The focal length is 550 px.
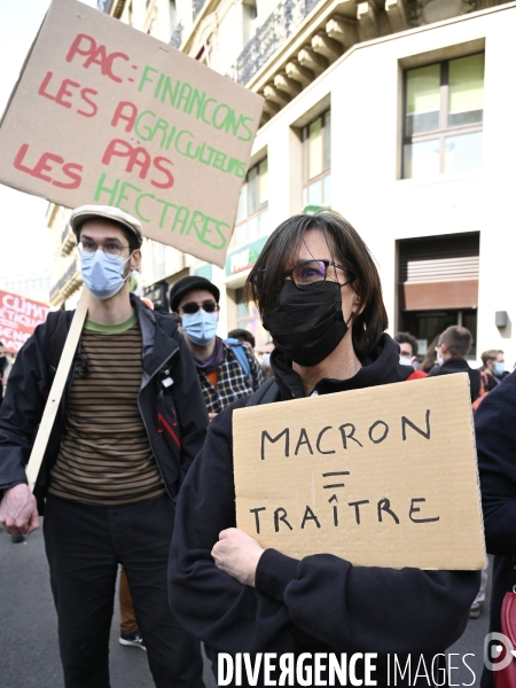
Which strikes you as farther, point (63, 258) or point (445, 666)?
point (63, 258)

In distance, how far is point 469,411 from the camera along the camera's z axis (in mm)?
1085

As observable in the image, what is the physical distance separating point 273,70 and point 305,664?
14066mm

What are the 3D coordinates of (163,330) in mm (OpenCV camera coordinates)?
(-396, -55, 2318)

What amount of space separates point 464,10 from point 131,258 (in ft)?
34.2

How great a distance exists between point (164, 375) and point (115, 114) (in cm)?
118

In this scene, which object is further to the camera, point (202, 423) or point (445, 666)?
point (202, 423)

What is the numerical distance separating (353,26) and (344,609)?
12493 mm

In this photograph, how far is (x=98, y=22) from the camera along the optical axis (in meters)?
2.39

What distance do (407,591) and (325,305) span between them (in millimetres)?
638

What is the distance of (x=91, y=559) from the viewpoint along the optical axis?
212 cm

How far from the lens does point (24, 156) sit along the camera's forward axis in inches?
90.0

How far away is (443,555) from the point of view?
1.09 meters

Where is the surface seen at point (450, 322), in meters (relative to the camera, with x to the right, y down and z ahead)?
(3.75, -0.41, 10.80)

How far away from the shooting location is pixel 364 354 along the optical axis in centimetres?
146

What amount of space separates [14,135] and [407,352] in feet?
15.2

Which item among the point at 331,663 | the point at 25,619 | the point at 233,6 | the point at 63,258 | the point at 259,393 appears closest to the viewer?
the point at 331,663

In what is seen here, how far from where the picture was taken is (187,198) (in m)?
2.55

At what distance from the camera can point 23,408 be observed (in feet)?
7.11

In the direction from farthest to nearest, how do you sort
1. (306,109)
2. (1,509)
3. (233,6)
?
(233,6) → (306,109) → (1,509)

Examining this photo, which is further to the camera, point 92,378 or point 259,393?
point 92,378

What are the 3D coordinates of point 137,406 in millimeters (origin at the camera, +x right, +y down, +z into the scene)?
(-476, 246, 2180)

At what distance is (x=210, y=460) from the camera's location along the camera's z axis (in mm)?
1383
